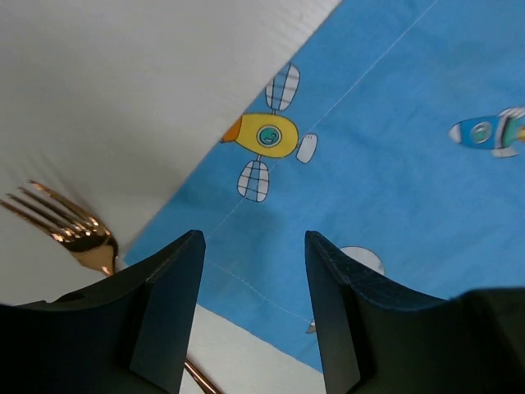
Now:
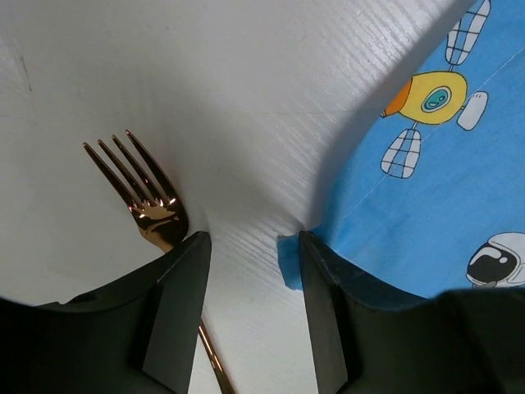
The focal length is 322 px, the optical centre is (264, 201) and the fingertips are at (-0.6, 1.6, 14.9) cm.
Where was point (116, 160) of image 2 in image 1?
[32, 206]
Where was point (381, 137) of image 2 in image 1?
[226, 161]
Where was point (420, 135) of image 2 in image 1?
[266, 166]
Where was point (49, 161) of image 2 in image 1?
out of view
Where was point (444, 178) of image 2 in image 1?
[292, 201]
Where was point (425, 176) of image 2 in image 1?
[276, 199]
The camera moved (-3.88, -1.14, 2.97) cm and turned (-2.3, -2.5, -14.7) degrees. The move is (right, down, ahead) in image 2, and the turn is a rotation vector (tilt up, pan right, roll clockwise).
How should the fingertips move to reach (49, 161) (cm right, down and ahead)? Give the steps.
Same point in image 1: out of view, so can't triangulate
Depth ≈ 13.4 cm
Right of the camera ≈ -9.1 cm
Down from the camera ≈ -1.7 cm
Offset = (right, down, depth) − fingertips = (-9.1, -1.7, 13.4) − (-0.6, 1.6, 14.9) = (-8.5, -3.3, -1.5) cm
Between the fingers? no
